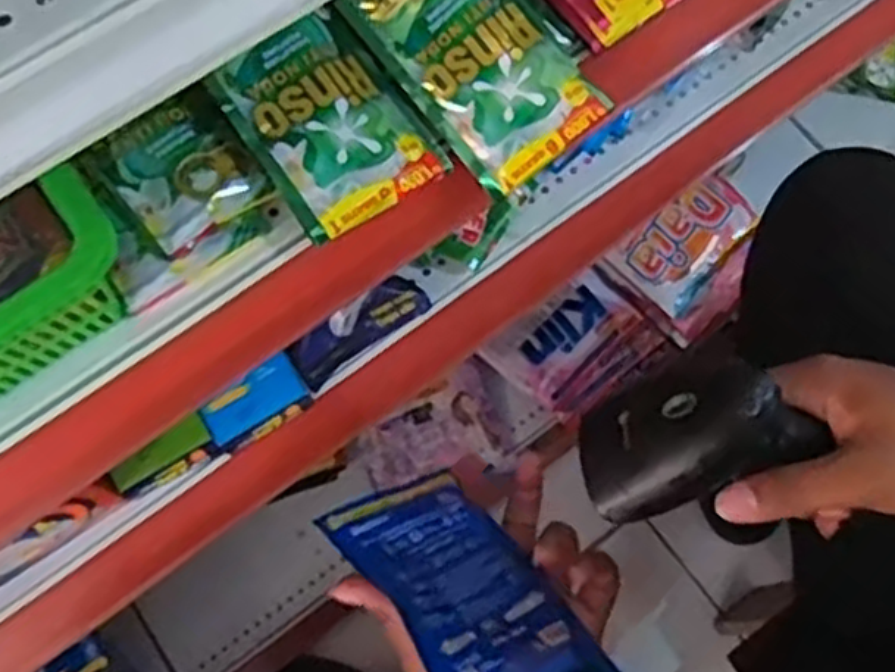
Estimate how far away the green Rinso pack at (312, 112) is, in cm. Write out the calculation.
Opposite edges: (267, 39), (387, 211)
Real size ≈ 9.6 cm
Size in pixels = sqrt((387 - 267)^2 + (211 - 39)^2) = 210 px
Focal length ≈ 950 px
Distance = focal length * real size / size in pixels = 950 * 9.6 / 210 = 43.4 cm
